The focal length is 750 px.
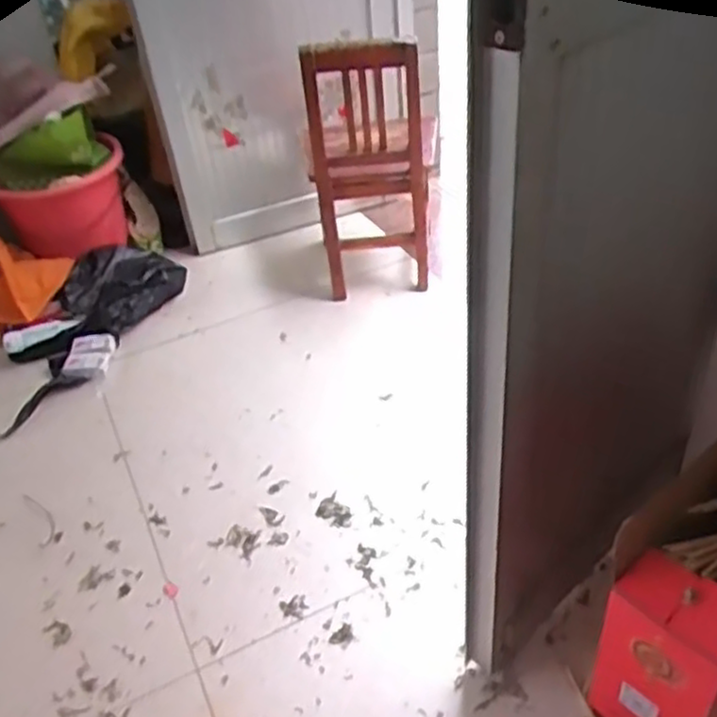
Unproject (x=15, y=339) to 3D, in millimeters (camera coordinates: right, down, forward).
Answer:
(-742, -42, 1631)

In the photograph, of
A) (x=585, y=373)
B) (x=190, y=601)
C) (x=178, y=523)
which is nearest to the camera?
(x=585, y=373)

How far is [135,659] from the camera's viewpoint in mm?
1091

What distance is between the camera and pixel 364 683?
1053 millimetres

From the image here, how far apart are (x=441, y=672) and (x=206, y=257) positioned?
1262 millimetres

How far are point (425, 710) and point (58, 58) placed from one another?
2.20 m

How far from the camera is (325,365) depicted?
1.64 m

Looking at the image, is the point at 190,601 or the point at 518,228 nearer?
the point at 518,228

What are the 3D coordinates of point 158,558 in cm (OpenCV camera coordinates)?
(-33.0, 32.8, 123.9)

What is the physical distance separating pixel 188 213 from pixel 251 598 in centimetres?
117.2

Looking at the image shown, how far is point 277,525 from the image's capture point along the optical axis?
1.28 meters

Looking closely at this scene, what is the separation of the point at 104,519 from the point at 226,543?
231 mm

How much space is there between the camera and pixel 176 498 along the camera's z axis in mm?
1341

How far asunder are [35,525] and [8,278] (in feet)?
2.65

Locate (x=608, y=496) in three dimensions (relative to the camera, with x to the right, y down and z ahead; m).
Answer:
(0.353, 0.196, 1.066)

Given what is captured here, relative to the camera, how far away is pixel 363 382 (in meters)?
1.56

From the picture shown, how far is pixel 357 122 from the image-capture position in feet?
5.09

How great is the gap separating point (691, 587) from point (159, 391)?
111.7 centimetres

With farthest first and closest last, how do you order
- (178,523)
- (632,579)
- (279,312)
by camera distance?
1. (279,312)
2. (178,523)
3. (632,579)

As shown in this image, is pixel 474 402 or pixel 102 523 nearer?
pixel 474 402

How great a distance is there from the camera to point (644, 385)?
1.02 m

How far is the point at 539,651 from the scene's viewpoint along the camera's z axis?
41.41 inches

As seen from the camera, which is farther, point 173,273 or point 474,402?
point 173,273
